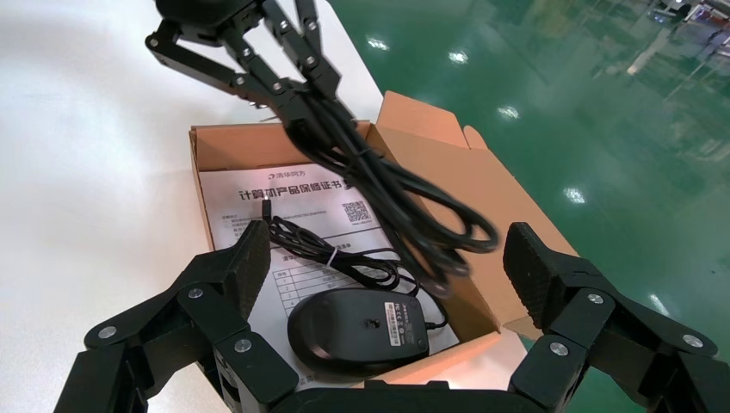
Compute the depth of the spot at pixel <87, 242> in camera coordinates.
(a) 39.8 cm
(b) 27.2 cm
b
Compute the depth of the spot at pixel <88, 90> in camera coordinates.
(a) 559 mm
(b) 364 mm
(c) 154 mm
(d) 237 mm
b
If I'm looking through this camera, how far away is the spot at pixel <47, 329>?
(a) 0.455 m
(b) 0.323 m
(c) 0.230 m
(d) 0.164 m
c
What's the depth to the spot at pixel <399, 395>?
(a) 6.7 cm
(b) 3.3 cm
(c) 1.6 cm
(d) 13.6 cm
a
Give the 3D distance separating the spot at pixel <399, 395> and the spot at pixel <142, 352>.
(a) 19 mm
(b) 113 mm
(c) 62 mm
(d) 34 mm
c
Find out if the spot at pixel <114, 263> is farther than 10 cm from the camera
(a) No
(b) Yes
b
